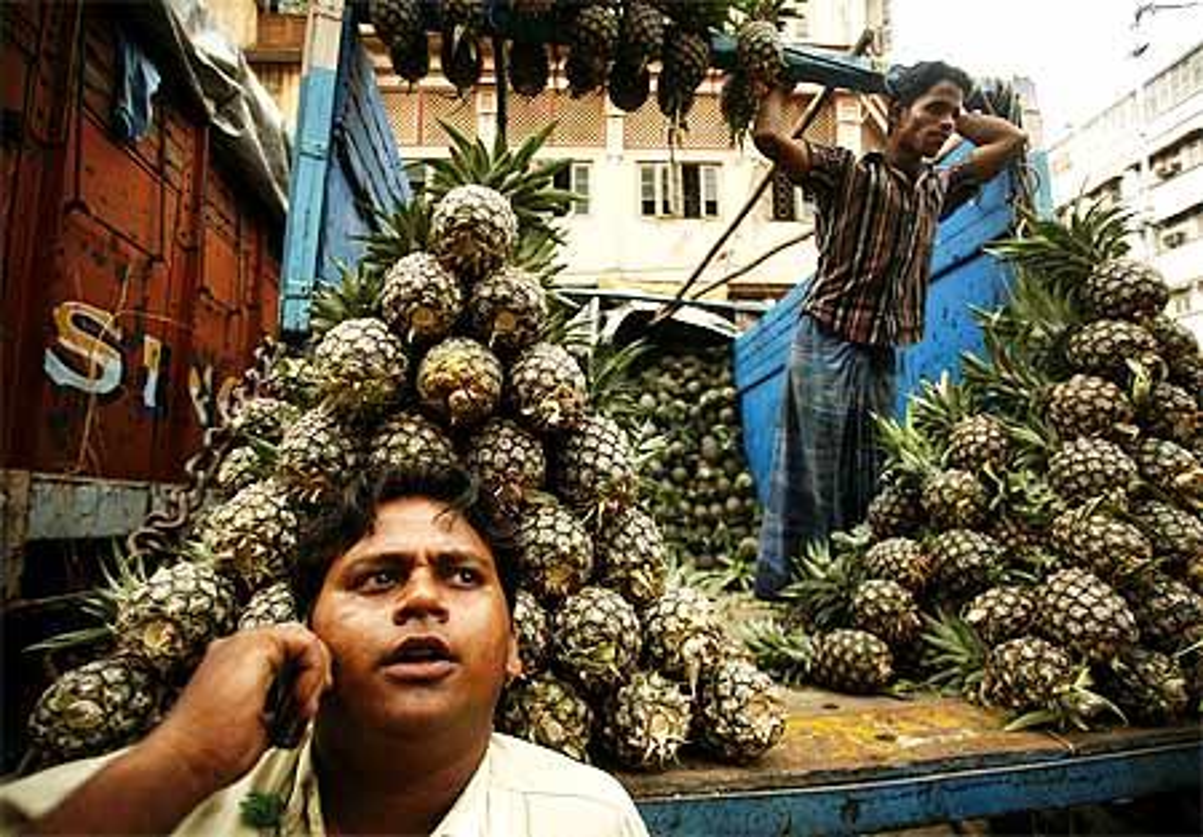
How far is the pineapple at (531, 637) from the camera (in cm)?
178.2
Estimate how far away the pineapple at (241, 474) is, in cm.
227.1
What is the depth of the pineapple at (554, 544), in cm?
184.6
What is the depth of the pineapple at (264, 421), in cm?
245.3
